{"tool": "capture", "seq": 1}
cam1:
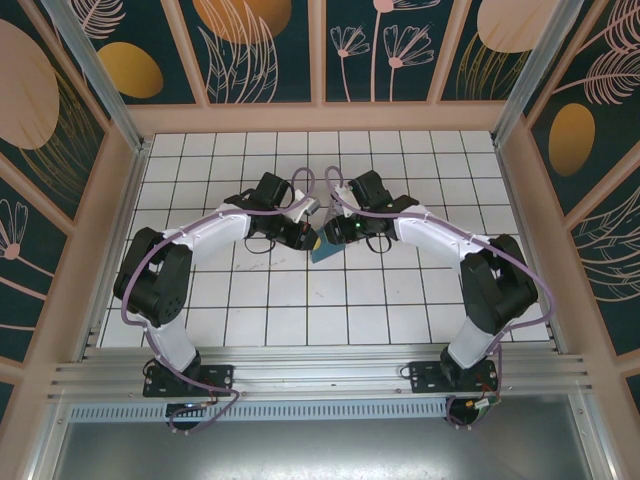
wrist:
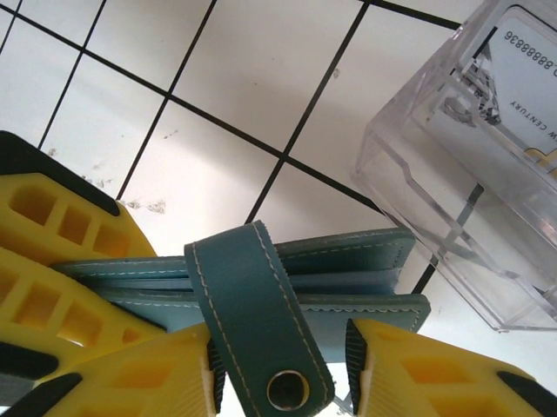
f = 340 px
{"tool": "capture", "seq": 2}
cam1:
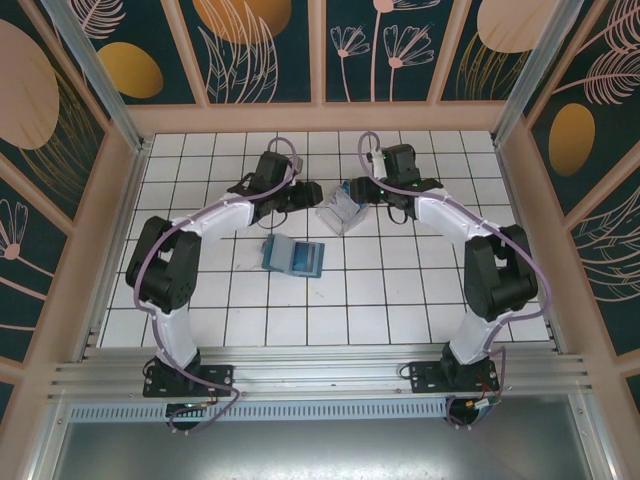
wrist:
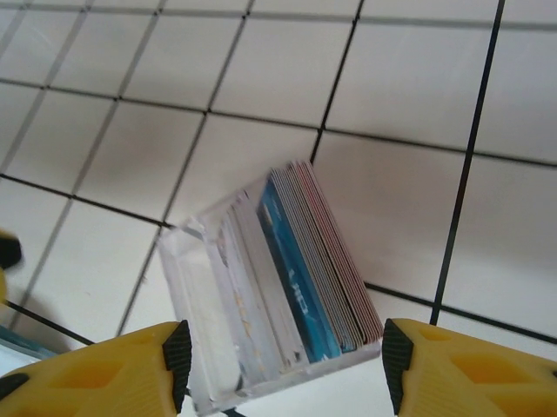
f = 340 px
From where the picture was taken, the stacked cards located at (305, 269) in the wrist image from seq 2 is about 15 centimeters away.
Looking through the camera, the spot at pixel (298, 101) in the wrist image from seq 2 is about 27 centimeters away.
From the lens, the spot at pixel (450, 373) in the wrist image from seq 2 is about 6 centimeters away.
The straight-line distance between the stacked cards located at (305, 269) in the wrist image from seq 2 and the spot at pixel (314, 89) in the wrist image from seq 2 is 17 centimeters.
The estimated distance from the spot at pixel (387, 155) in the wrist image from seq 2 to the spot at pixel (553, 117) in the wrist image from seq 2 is 10 centimeters.
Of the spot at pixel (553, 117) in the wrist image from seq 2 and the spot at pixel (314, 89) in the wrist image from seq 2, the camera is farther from the spot at pixel (314, 89) in the wrist image from seq 2.
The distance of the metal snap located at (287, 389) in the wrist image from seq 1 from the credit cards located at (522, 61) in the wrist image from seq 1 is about 12 centimeters.
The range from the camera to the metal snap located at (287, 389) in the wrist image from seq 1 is 8 centimeters.
